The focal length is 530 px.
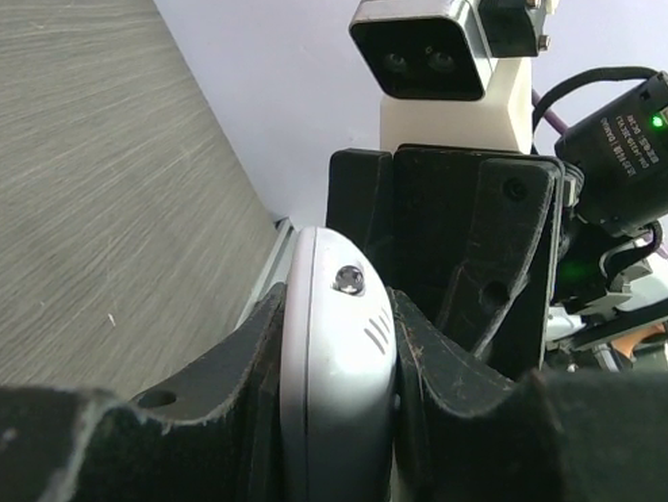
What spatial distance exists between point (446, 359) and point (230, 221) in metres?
0.504

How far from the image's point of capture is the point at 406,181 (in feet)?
0.626

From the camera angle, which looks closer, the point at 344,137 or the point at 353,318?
the point at 353,318

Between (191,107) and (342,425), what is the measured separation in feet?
1.864

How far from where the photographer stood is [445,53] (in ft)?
0.545

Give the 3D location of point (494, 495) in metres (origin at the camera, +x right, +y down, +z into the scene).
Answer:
(0.014, 0.022, 0.047)

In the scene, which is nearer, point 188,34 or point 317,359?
point 317,359

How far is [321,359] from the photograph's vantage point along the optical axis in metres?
0.078

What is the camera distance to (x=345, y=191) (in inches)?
7.55

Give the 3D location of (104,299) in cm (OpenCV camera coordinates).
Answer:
(-15.0, 3.2, 35.3)

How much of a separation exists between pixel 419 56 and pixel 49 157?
0.920ft

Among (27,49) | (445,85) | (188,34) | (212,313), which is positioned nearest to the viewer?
(445,85)

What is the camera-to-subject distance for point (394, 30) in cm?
16.5

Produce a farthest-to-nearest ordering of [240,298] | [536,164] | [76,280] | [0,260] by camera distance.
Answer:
[240,298] > [76,280] > [0,260] > [536,164]

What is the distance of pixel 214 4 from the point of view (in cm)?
61.6

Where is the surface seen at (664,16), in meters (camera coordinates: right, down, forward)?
(0.386, -0.273, 0.592)

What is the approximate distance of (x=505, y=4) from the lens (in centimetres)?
16.0

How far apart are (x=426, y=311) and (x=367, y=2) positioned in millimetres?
109

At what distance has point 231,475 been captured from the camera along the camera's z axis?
64 mm

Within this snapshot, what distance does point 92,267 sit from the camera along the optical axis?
0.352 metres

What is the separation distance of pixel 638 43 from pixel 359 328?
686mm

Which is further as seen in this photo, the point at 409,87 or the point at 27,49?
the point at 27,49

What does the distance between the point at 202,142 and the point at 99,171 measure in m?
0.198
